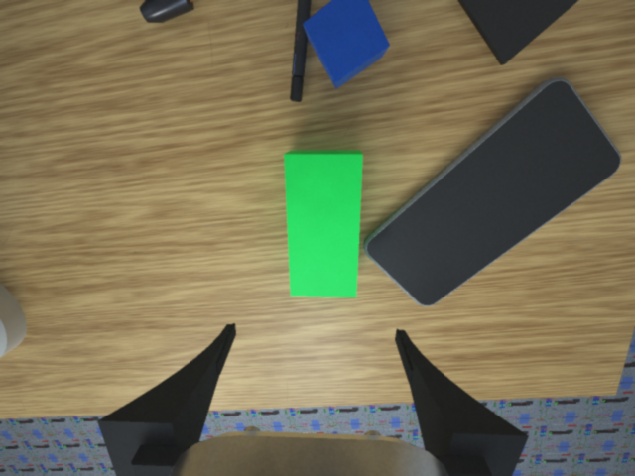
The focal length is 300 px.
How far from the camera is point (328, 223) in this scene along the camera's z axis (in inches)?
7.37

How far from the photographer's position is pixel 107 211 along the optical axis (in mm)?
223

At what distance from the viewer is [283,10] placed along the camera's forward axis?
0.172 meters

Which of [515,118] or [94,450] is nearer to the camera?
[515,118]

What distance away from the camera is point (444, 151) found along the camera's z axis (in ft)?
0.632

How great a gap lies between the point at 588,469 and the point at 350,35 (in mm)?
1834

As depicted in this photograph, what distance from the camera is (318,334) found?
250 millimetres

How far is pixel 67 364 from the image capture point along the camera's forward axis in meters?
0.281

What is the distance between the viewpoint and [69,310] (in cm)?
25.9

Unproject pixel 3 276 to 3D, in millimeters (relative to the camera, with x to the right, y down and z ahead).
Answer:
(-260, 32, 250)

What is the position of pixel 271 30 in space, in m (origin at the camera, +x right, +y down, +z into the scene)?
(-0.027, -0.120, 0.175)

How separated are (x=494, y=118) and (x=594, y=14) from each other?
0.067 m

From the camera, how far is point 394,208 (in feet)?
0.683

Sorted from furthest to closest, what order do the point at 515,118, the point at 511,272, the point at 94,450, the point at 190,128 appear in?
the point at 94,450
the point at 511,272
the point at 190,128
the point at 515,118

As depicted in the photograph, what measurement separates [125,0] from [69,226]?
0.524ft

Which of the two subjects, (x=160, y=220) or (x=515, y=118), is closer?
(x=515, y=118)

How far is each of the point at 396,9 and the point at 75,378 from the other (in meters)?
0.395
